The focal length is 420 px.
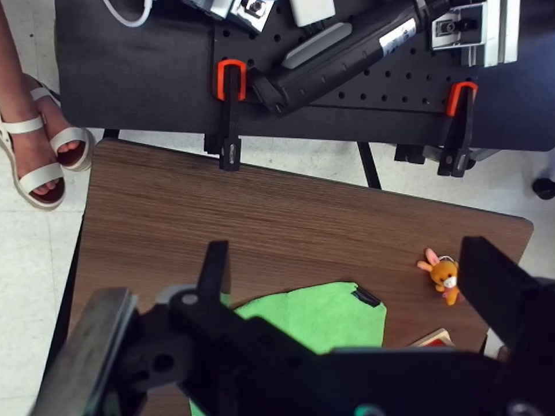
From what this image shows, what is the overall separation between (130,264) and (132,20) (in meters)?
0.28

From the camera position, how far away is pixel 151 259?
539mm

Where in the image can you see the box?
[435, 340]

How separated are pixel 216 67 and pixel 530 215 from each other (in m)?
1.56

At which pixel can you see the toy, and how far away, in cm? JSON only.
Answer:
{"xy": [443, 273], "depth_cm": 62.3}

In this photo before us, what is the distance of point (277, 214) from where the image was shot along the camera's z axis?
562 mm

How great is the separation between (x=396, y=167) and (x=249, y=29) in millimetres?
1038

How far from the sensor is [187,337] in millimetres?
104

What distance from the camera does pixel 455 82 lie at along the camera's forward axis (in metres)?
0.51

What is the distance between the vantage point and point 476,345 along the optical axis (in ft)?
2.37

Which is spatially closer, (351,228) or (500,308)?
(500,308)

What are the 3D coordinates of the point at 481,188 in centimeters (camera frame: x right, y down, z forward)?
(74.2, -7.0, 154.4)

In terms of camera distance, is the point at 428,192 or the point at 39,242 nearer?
the point at 39,242

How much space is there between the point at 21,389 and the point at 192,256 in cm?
123.0

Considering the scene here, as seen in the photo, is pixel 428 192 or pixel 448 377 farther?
pixel 428 192

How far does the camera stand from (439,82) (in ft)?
1.67

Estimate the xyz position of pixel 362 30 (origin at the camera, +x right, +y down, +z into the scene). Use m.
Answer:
(0.086, -0.180, 0.431)

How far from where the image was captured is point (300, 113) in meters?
0.49

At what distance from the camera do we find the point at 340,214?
1.918 feet
